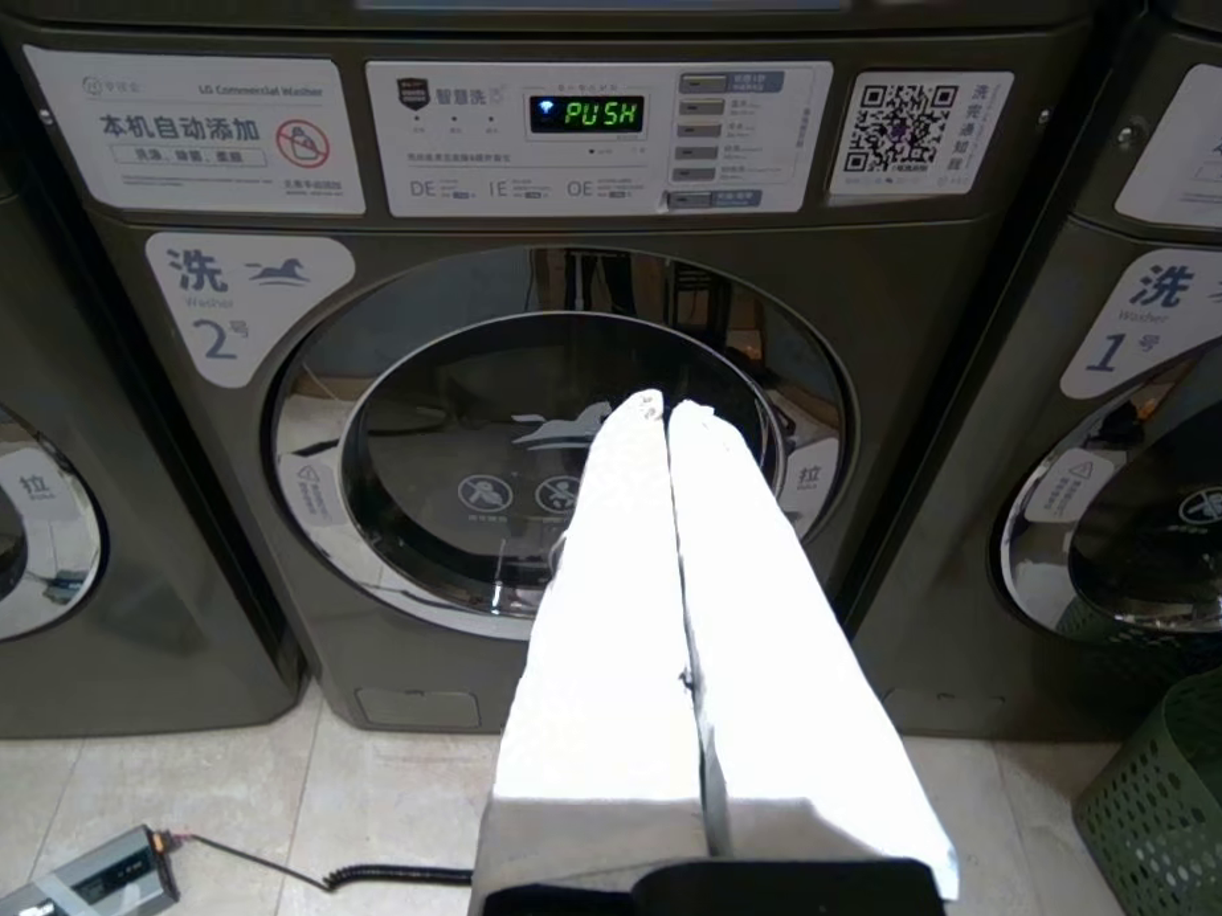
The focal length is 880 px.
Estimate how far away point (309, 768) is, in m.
1.234
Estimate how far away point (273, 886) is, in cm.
113.2
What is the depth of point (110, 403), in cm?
76.8
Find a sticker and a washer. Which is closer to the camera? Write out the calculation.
Sticker: pixel (195, 133), depth: about 54.1 cm
Washer: pixel (587, 399), depth: about 75.9 cm
Comparison: 54.1 < 75.9
Closer to the camera: sticker
